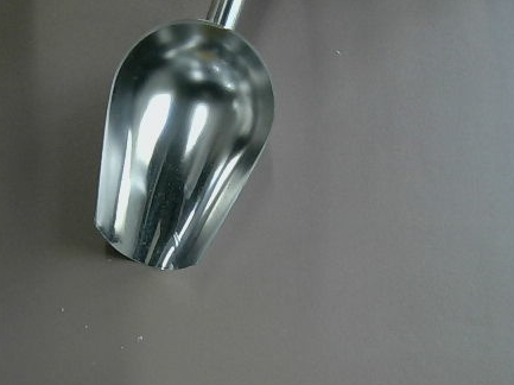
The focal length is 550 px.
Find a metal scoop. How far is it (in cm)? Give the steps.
Location: (181, 163)
Edge pixels: (171, 269), (201, 20)
Size in pixels = sqrt((201 - 171)^2 + (269 - 20)^2) = 251 px
Physical size ≈ 14.6 cm
Depth = focal length * physical size / size in pixels = 550 * 14.6 / 251 = 32.0 cm
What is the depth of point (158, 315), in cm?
35.2
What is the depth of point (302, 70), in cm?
36.0
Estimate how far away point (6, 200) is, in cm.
35.5
